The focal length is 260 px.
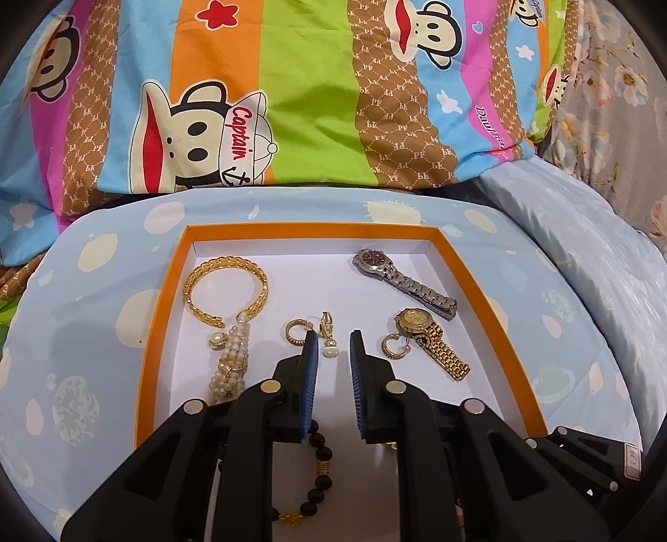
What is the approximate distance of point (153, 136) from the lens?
9.62 inches

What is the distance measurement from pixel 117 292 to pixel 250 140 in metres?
0.260

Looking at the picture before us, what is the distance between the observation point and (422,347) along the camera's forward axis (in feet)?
0.520

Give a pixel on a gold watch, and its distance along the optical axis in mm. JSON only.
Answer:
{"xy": [432, 342], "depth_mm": 156}

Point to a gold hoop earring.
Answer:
(294, 332)

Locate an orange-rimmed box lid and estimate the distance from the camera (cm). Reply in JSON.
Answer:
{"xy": [175, 267], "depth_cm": 14.5}

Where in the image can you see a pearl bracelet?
(231,359)

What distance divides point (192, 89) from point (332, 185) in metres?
0.247

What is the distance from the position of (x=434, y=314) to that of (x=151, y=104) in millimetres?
399

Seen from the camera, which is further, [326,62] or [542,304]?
[326,62]

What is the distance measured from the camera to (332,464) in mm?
103

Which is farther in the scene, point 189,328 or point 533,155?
point 533,155

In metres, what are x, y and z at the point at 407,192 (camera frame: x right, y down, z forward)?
(0.116, -0.124, 0.382)

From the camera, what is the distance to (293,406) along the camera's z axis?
0.075 meters

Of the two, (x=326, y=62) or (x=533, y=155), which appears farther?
(x=533, y=155)

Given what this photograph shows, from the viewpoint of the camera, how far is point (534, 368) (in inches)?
5.96

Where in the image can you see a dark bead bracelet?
[321,467]

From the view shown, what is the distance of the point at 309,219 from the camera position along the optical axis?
0.782 feet

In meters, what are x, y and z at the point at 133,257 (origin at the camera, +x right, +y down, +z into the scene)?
(-0.174, -0.012, 0.175)

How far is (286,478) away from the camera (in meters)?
0.094

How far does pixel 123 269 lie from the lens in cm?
16.4

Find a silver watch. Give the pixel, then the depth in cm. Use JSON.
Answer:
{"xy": [402, 282], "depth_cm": 19.2}

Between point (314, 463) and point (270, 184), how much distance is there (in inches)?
12.05
